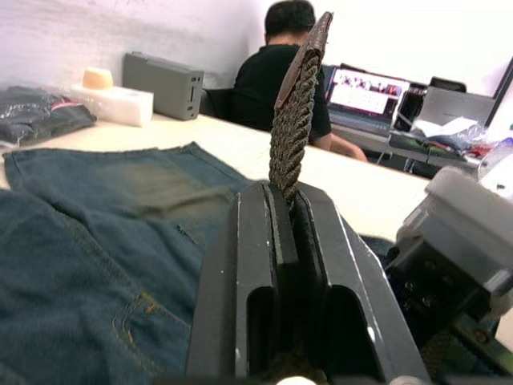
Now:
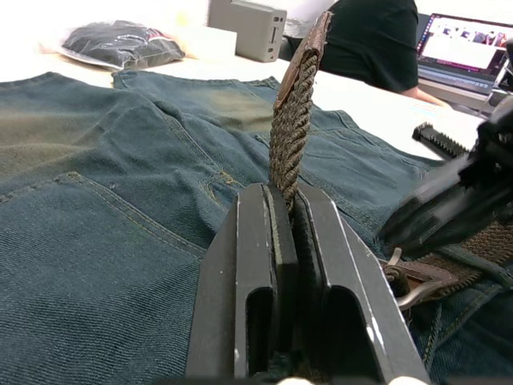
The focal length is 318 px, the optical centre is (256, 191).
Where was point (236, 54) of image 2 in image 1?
[155, 112]
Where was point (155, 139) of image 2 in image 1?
[56, 257]
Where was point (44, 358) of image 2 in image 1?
out of view
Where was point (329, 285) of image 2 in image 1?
on the gripper
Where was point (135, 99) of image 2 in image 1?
[27, 206]
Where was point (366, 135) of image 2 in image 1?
hidden
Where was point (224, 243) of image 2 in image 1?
on the gripper
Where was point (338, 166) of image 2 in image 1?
hidden
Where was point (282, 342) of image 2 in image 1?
on the gripper
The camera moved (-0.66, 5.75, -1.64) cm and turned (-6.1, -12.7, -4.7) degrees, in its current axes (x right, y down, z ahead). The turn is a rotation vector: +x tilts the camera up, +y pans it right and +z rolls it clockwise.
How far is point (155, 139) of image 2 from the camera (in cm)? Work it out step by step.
In image 1: (56, 257)
Lens distortion: small
With the camera's turn undone = (56, 257) rotated by (6.1, 12.7, 4.7) degrees = (143, 205)
Disparity in y = 205 - 139 = 66 px
Pixels from centre = 205 - 191 = 14 px
Depth = (focal length * move down - pixels from centre * move ahead) / disparity = (318 * 5.75 - 14 * (-1.64)) / 66 = (1828.5 - (-22.96)) / 66 = 1851.46 / 66 = 28.1 cm
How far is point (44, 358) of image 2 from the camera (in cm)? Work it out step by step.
In image 1: out of view, so can't triangulate
Depth ~ 11.9 cm
